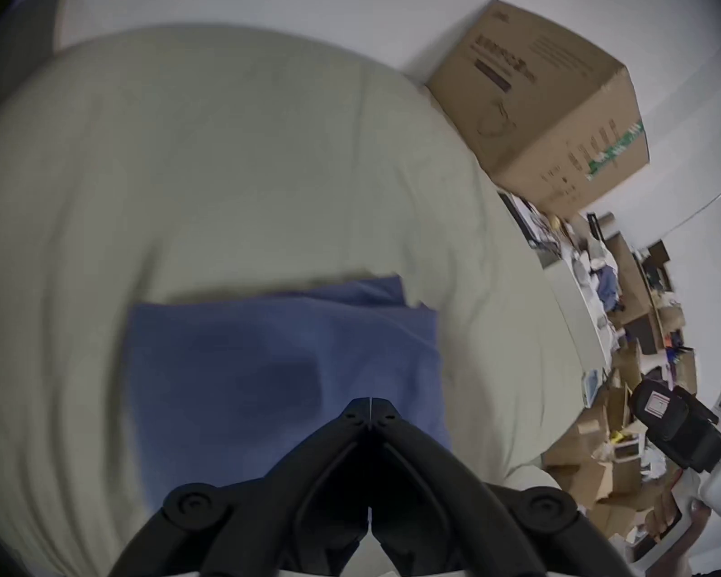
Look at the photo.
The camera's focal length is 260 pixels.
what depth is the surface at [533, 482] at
That's 23.0 centimeters.
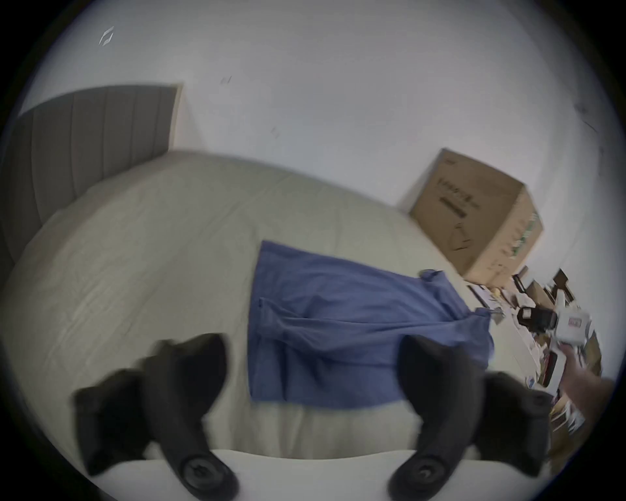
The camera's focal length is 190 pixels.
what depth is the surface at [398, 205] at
That's 107.5 centimeters.
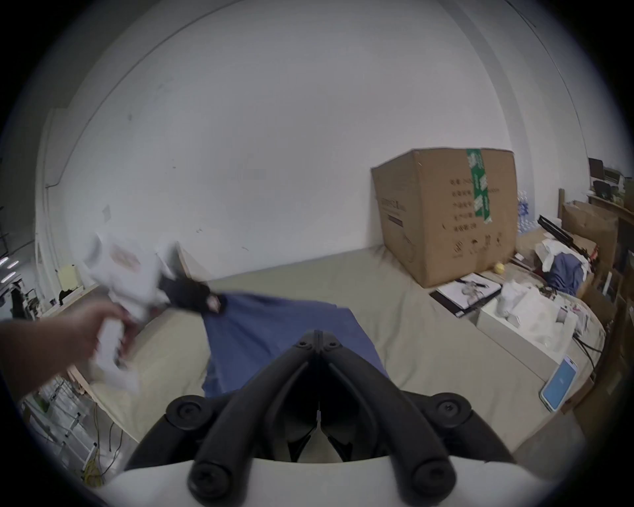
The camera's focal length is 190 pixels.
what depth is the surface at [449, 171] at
That's 47.7 centimeters.
